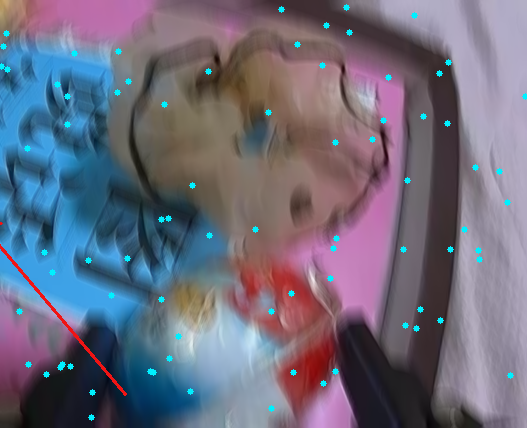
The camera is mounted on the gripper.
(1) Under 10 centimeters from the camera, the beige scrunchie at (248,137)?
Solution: no
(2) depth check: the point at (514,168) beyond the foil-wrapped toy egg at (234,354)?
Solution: yes
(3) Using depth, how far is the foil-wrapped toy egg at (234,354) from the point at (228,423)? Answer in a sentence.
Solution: The foil-wrapped toy egg at (234,354) and the point at (228,423) are 1.6 centimeters apart.
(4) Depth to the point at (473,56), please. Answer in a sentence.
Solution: As far as I can tell, the point at (473,56) is 22.9 centimeters from the camera.
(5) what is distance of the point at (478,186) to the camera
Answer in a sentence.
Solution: The photo places the point at (478,186) at a depth of 19.0 centimeters.
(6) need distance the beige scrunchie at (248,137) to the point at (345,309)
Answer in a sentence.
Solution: Taking depth into account, the beige scrunchie at (248,137) and the point at (345,309) are 7.2 centimeters apart.
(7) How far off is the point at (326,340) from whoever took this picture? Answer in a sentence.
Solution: The camera is separated from the point at (326,340) by 10.3 centimeters.
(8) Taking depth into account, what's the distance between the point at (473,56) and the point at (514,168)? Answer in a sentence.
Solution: The point at (473,56) and the point at (514,168) are 7.7 centimeters apart.
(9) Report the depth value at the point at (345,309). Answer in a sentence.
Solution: The point at (345,309) lies at roughly 15.5 centimeters from the camera.
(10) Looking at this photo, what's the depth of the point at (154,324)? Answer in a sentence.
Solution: The point at (154,324) appears at a camera distance of 9.6 centimeters.
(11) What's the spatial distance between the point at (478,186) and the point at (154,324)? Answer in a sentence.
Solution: A string stretched from the point at (478,186) to the point at (154,324) would measure 16.5 centimeters.
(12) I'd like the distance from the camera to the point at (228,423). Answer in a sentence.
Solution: The range from the camera to the point at (228,423) is 8.8 centimeters.
